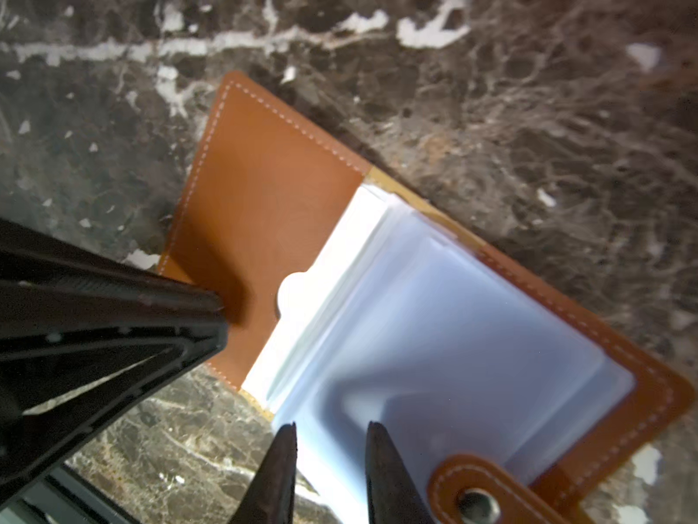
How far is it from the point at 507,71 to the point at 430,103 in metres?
0.02

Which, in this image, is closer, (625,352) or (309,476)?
(625,352)

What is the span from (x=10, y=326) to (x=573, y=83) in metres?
0.15

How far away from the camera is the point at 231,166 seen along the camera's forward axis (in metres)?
0.12

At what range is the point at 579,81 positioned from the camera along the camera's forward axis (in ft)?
0.30

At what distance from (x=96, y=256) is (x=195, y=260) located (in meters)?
0.04

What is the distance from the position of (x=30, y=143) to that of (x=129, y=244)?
0.239 feet

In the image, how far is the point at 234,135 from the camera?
11.3 centimetres

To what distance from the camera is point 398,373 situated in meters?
0.10

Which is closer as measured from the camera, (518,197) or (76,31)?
(518,197)

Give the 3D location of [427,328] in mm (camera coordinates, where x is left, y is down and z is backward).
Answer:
(-26, 21, -102)

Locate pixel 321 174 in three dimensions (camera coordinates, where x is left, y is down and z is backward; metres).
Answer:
(0.010, -0.029, -0.107)

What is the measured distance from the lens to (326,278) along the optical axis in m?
0.11

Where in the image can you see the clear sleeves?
(456,326)

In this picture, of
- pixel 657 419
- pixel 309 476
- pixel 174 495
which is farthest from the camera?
pixel 174 495

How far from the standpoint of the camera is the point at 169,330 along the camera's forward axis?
0.09 metres

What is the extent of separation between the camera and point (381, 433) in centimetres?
8.4

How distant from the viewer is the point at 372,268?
10.5 cm
